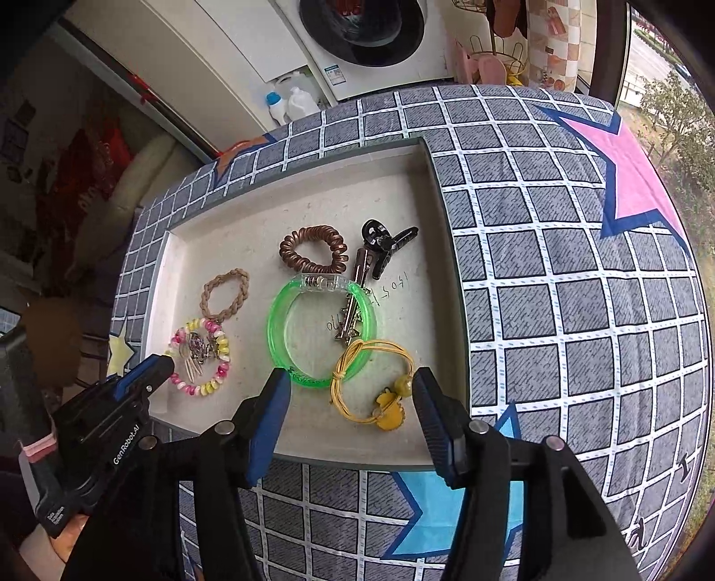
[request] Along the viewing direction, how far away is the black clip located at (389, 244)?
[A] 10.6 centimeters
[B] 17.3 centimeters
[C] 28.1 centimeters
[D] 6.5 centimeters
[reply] [B]
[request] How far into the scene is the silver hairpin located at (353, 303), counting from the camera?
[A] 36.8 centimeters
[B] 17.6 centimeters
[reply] [B]
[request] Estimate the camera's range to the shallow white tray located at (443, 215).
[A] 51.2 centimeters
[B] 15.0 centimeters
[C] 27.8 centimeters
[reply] [B]
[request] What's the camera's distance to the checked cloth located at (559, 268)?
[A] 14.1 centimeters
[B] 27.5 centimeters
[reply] [A]
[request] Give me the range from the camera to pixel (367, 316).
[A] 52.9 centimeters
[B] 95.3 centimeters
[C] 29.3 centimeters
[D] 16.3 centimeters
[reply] [D]
